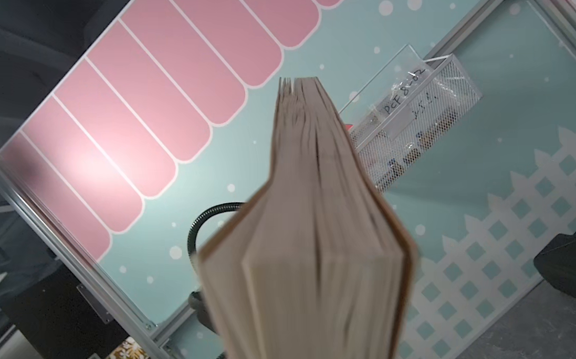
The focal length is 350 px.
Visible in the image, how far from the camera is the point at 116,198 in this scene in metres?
0.794

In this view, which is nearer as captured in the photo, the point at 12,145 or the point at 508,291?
the point at 508,291

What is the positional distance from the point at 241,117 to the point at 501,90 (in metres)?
0.520

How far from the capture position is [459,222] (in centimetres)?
68.4

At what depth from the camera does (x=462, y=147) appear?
2.224 ft

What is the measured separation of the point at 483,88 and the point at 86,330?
1014 millimetres

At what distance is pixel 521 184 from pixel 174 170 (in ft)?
2.343

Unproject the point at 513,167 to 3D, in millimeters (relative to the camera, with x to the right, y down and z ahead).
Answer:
(454, -22, 665)

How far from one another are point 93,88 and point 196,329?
20.28 inches

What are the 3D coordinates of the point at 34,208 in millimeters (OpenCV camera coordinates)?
(-530, 61, 806)

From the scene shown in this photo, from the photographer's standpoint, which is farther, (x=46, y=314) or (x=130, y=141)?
(x=46, y=314)

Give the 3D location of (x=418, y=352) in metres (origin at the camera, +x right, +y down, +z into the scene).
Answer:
(0.279, 0.345, 0.706)

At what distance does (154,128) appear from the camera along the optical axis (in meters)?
0.774

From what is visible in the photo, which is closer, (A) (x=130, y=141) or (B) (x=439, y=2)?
(B) (x=439, y=2)

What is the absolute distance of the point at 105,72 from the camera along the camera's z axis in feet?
2.570

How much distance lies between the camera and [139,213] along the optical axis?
78.8cm

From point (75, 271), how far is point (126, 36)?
471 mm

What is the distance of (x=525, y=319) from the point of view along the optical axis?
1.792 ft

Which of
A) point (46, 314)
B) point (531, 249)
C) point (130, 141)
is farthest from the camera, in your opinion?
point (46, 314)

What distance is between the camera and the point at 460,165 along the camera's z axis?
0.680 m

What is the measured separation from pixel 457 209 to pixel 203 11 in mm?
633

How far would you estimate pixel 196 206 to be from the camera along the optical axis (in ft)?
2.522

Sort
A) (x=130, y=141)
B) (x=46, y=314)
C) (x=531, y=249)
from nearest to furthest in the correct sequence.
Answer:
1. (x=531, y=249)
2. (x=130, y=141)
3. (x=46, y=314)
